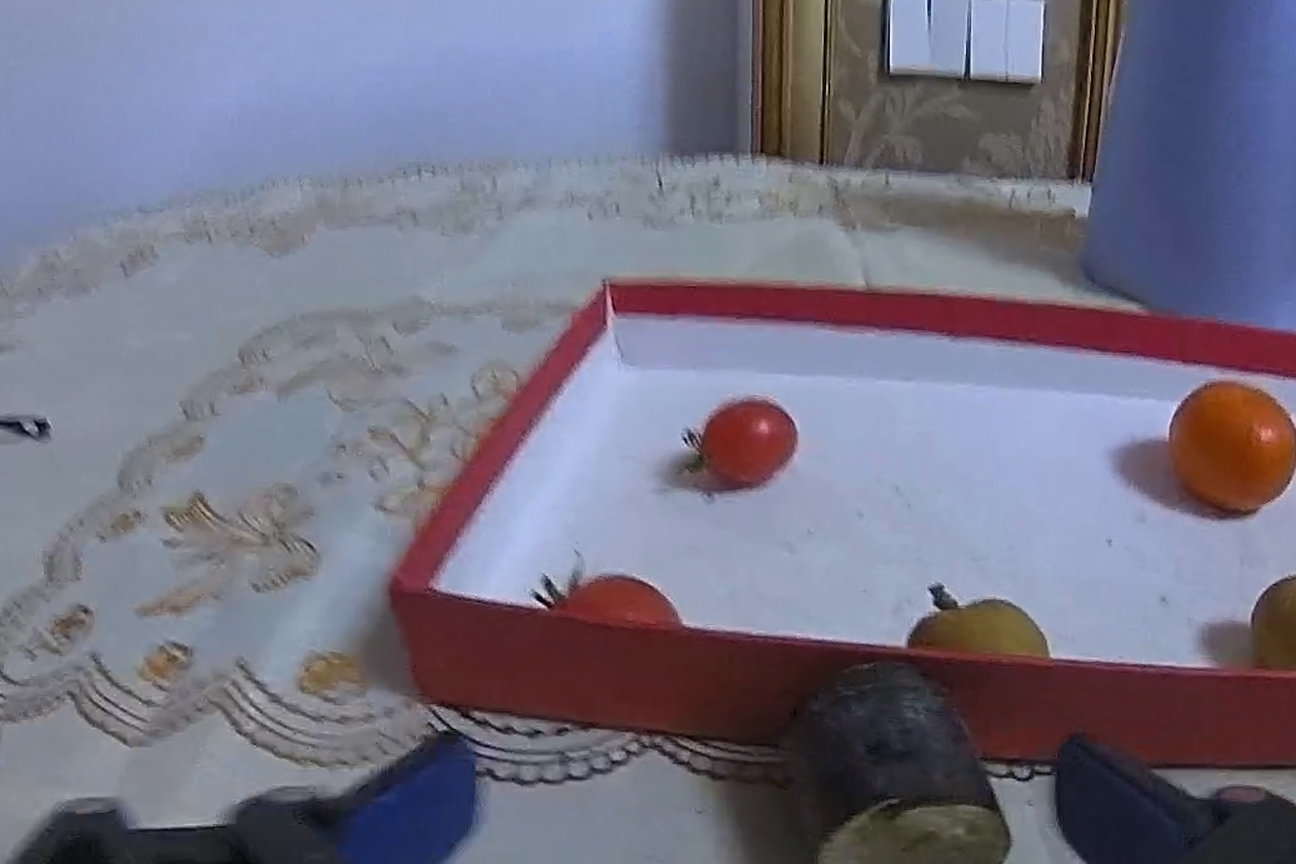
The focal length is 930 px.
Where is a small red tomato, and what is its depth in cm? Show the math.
Location: (744, 443)
Edges: (709, 472), (784, 410)
Size in pixels = √((784 − 709)² + (472 − 410)²) = 97 px
Physical size ≈ 2.8 cm
Distance from the camera = focal length × physical size ÷ size in pixels = 930 × 2.8 ÷ 97 = 26.8 cm
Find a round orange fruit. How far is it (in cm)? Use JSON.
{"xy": [1236, 443], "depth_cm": 25.5}
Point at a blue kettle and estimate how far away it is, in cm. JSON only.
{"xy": [1230, 205], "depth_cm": 38.3}
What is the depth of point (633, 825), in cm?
17.4
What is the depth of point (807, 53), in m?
0.810
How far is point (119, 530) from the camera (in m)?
0.250
